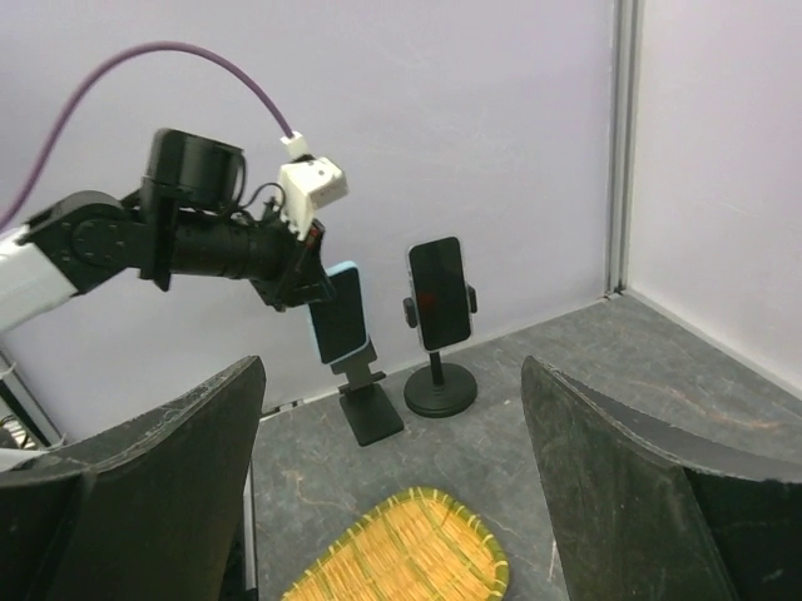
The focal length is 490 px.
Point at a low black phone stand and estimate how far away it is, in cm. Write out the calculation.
Position in the image: (374, 420)
Edge pixels: (341, 404), (381, 388)
Span in the image = sqrt((381 - 341)**2 + (404 - 388)**2) = 43 px
True span ~ 6.6 cm
Distance from the camera = focal length * true span / span in the image = 490 * 6.6 / 43 = 75.2 cm
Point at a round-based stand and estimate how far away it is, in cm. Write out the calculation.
Position in the image: (430, 400)
Edge pixels: (405, 396), (476, 385)
Span in the image = sqrt((476 - 405)**2 + (396 - 385)**2) = 72 px
True span ~ 10.7 cm
Distance from the camera = focal length * true span / span in the image = 490 * 10.7 / 72 = 72.8 cm
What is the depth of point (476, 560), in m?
0.497
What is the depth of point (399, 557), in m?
0.526
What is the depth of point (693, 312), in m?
0.801
